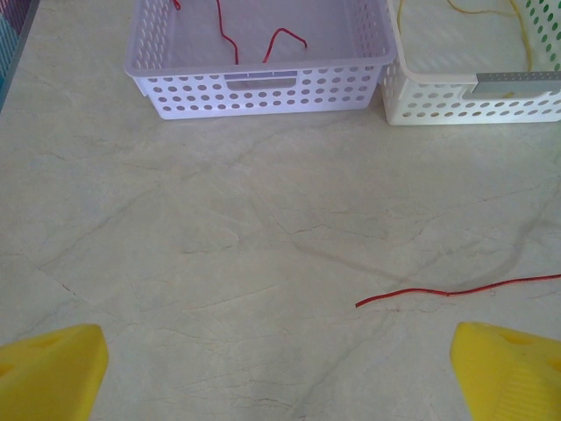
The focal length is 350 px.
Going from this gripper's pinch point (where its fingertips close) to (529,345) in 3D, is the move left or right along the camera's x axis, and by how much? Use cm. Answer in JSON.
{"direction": "right", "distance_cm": 5.5}

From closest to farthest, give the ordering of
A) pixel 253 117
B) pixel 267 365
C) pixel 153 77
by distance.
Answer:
1. pixel 267 365
2. pixel 153 77
3. pixel 253 117

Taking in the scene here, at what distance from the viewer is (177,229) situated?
340 millimetres

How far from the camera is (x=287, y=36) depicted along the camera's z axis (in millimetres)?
435

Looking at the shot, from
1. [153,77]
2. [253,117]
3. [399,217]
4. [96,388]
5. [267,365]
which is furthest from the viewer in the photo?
[253,117]

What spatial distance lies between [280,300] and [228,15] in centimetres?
37.6

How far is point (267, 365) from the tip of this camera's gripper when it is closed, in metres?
0.218

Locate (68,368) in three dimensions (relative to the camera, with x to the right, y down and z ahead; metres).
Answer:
(-0.047, 0.036, 0.078)

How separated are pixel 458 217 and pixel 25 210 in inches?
17.24

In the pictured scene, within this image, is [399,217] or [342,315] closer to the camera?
[342,315]

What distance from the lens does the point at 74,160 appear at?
37.4cm

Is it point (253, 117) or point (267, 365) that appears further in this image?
point (253, 117)

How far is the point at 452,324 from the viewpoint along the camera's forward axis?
298mm

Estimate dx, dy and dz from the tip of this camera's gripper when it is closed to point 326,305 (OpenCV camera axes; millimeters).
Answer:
(45, 49, 215)

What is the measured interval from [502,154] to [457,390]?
243mm

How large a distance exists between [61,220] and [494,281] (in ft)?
1.387

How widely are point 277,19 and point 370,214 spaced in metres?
0.291

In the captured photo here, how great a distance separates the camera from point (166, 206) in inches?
13.76

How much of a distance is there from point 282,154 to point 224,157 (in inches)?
2.45

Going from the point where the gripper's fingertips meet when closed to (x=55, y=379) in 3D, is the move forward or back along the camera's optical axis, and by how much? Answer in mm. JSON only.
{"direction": "back", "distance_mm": 19}

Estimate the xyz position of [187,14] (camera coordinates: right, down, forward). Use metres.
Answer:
(-0.118, -0.264, 0.456)

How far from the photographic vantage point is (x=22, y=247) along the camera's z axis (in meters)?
0.336

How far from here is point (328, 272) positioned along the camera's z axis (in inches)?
12.58

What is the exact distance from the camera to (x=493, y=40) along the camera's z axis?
0.424 meters

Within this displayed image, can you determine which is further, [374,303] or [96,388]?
[374,303]

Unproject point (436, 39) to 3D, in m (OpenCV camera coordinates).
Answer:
(0.203, -0.217, 0.428)

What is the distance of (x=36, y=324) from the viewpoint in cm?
30.7
